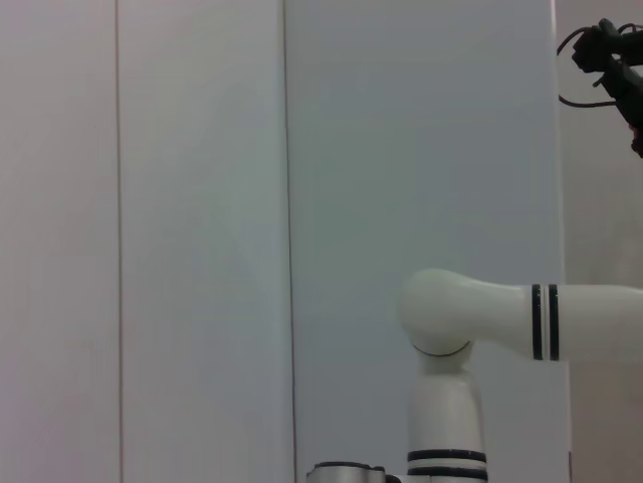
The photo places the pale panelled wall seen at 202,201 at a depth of 703 millimeters.
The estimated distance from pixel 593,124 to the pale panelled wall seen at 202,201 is 1254 millimeters.
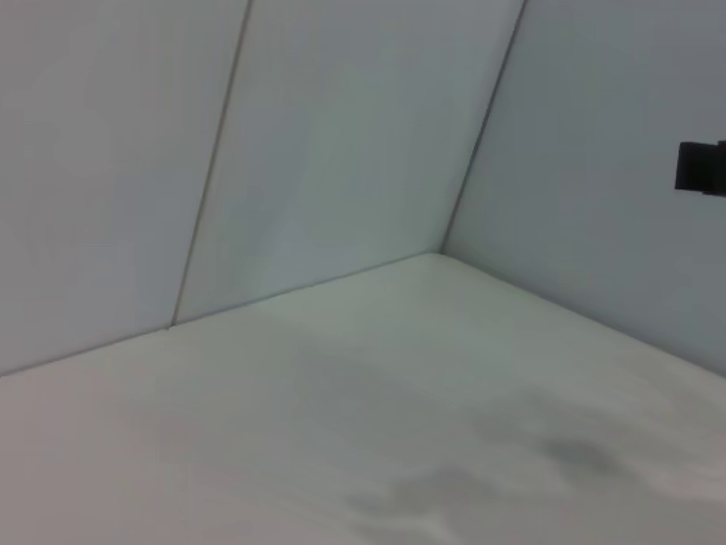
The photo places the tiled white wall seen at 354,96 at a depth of 655 millimeters.
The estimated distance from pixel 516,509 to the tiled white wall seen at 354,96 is 330 millimeters.
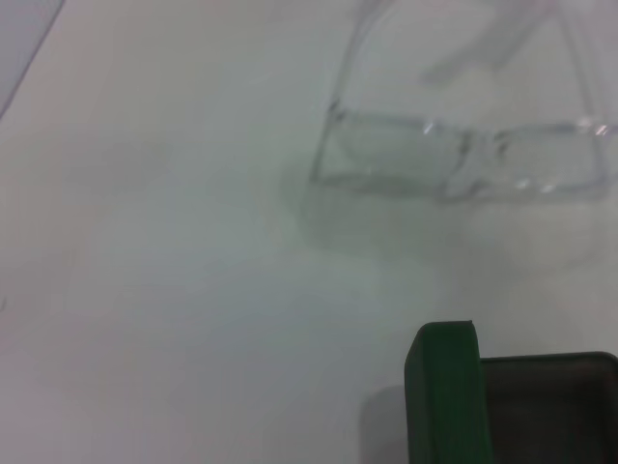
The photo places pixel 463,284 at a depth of 318 millimeters.
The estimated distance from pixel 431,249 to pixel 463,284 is 27 millimeters.
